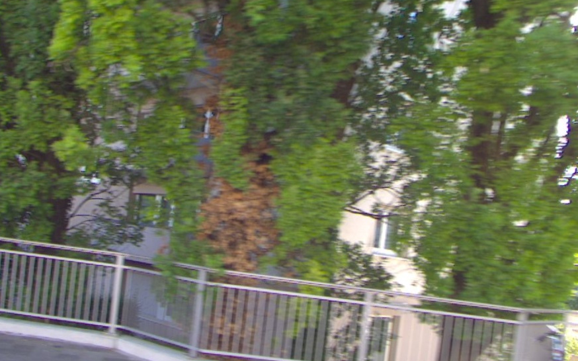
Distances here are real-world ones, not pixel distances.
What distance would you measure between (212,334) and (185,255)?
1245 mm

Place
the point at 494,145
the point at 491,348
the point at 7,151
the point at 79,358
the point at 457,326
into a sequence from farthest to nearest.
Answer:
the point at 7,151 → the point at 491,348 → the point at 494,145 → the point at 457,326 → the point at 79,358

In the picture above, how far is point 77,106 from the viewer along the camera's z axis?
11539mm

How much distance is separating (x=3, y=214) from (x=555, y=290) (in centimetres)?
827

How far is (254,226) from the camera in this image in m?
8.88

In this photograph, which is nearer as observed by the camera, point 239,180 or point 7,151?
point 239,180

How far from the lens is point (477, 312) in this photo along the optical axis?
8.86 meters

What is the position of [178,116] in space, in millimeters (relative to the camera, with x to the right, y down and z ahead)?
(-1438, -786, 8515)

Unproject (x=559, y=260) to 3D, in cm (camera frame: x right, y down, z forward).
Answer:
(376, 108, 922)

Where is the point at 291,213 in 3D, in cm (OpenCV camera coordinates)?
(3, 43, 857)

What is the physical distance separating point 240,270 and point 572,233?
472 centimetres

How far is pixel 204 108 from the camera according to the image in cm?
922

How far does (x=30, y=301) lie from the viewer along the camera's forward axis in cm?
1011

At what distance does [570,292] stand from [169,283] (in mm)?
5874

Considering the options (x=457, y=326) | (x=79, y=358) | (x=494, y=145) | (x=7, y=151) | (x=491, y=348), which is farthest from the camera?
(x=7, y=151)

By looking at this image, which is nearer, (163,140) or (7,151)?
(163,140)

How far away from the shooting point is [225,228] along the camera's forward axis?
8857 mm

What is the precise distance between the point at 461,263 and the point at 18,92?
266 inches

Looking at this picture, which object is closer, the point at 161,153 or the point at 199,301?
the point at 199,301

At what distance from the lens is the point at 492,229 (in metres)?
9.25

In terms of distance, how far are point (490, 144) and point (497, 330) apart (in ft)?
8.09

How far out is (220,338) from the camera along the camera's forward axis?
376 inches

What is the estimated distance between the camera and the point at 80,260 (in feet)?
34.4
